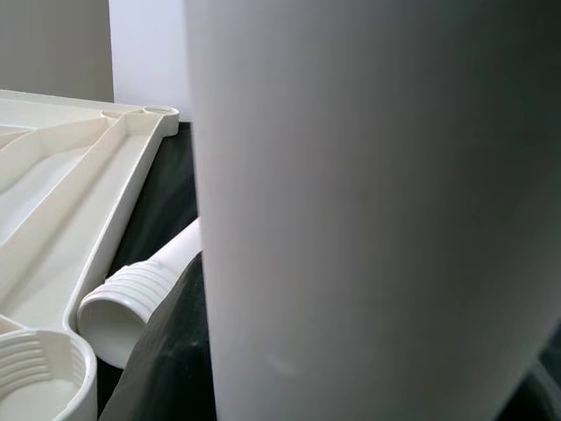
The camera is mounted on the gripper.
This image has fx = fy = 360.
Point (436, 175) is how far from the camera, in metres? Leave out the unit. 0.047
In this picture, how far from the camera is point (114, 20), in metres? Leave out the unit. 0.582
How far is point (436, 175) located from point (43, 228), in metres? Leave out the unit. 0.285
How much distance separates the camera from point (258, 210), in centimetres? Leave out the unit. 5.5
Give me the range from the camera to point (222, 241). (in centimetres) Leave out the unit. 6.1
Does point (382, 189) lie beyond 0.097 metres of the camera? No.
